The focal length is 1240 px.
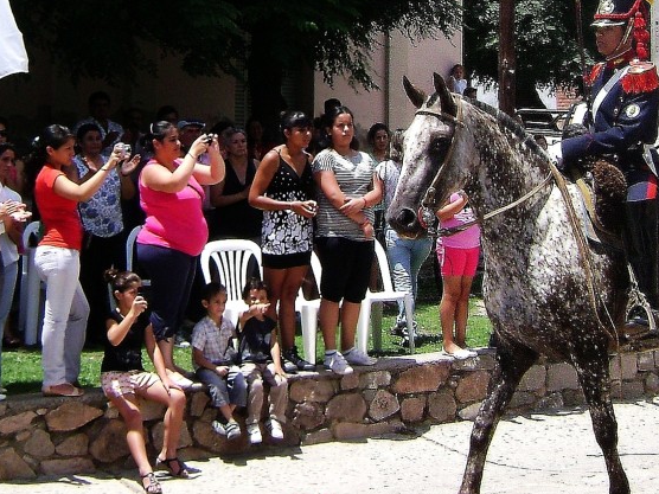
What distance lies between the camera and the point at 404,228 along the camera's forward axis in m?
6.65

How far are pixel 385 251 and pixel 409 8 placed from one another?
7660 millimetres

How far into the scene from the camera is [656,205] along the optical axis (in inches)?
272

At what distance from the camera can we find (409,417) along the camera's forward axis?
9791mm

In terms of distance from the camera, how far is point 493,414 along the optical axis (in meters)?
6.95

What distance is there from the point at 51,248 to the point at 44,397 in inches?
41.4

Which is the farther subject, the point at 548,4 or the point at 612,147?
the point at 548,4

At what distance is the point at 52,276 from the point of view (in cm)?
894

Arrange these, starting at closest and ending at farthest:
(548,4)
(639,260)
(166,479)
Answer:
(639,260) < (166,479) < (548,4)

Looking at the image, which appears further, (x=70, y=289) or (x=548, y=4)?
(x=548, y=4)

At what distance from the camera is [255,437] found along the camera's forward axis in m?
8.99

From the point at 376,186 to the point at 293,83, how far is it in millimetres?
12568

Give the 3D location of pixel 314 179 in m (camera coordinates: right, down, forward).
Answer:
(-0.11, -0.54, 9.87)

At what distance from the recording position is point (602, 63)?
7405 mm

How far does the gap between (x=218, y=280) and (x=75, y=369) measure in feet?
4.25

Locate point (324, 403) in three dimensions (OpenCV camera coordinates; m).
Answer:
(-0.03, 1.17, 9.44)

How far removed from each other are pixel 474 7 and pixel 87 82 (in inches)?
730

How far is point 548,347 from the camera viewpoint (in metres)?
6.95

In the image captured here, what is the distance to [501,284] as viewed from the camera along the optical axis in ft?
23.0

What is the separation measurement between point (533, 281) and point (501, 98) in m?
12.7

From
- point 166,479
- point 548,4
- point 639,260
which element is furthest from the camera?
point 548,4

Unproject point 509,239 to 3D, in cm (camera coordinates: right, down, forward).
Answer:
(101, -4, 694)
